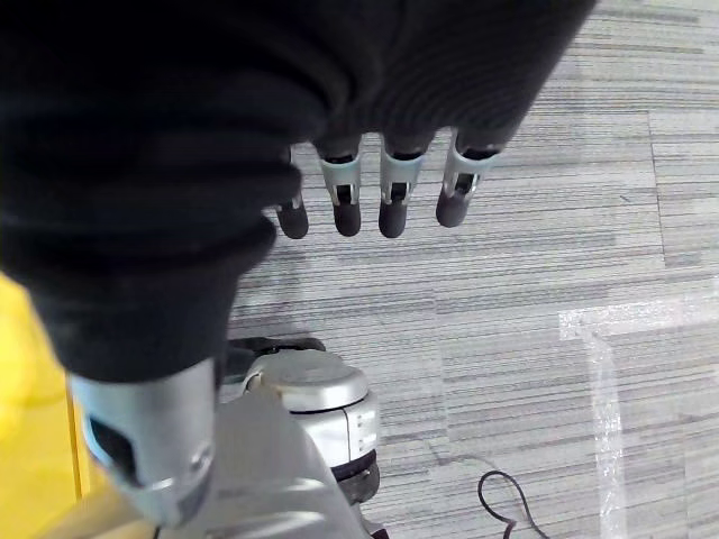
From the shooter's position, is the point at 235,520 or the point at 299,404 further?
the point at 299,404

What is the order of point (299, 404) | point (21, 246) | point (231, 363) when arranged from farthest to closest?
point (231, 363)
point (299, 404)
point (21, 246)

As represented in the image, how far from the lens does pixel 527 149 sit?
666 mm

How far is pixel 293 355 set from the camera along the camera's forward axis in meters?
0.35

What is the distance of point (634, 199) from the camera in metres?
0.69

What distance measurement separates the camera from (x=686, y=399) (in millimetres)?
677

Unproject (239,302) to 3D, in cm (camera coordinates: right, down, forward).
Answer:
(-16.8, 2.7, 58.0)

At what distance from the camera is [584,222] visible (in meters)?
0.67

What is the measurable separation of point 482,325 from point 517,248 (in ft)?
0.51

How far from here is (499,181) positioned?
0.66 metres

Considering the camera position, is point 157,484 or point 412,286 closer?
point 157,484

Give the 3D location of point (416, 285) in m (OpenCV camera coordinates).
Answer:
(0.131, -0.001, 0.628)

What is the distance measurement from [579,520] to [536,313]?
382 millimetres

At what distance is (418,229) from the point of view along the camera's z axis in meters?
0.63

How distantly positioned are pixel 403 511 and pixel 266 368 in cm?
45.4

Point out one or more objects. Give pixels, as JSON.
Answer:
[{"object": "grey striped floor", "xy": [540, 325]}]

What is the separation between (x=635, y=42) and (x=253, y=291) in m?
0.89

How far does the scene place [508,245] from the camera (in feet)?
2.14
